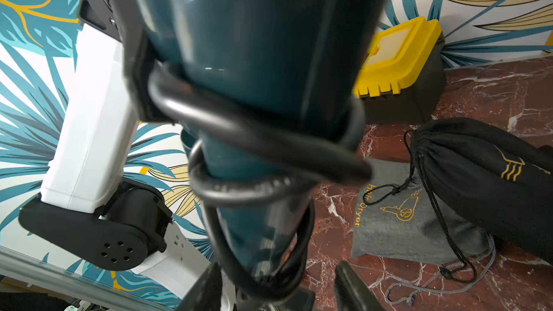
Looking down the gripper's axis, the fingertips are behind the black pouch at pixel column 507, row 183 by 13.6 centimeters.
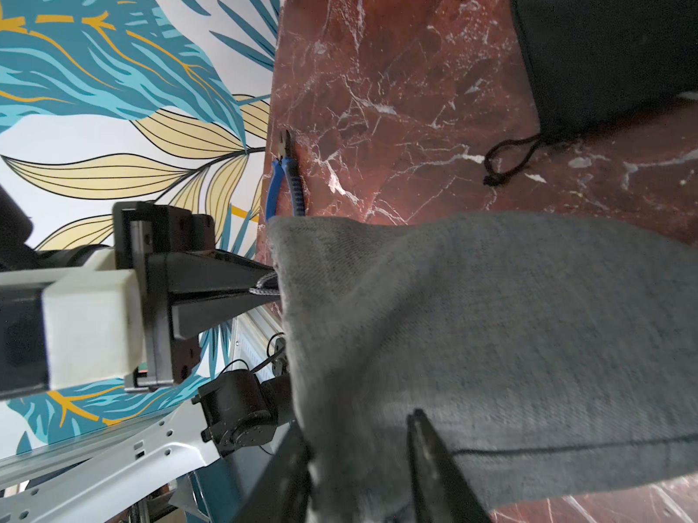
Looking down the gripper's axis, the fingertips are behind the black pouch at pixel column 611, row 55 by 15.0 centimeters.
